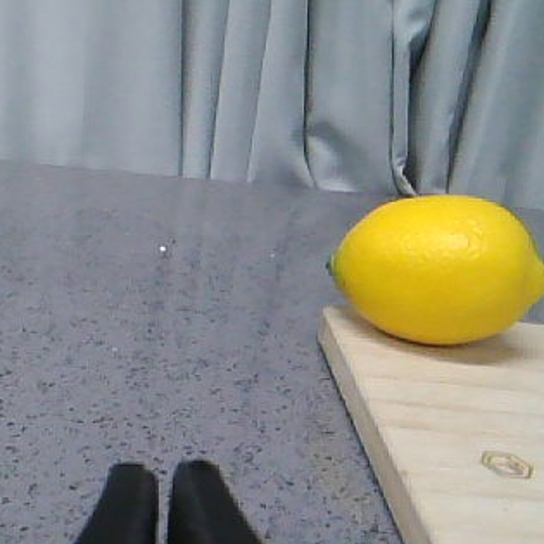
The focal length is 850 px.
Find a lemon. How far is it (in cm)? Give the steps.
Position in the image: (439, 272)
Edge pixels: (356, 312), (526, 227)
Apparent size = √((526 − 356)² + (312 − 227)²) = 190 px
True size ≈ 7.9 cm
Distance from the camera = focal length × true size ÷ apparent size = 850 × 7.9 ÷ 190 = 35.3 cm
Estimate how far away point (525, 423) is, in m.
0.328
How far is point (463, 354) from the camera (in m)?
0.383
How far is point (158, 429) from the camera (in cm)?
33.3
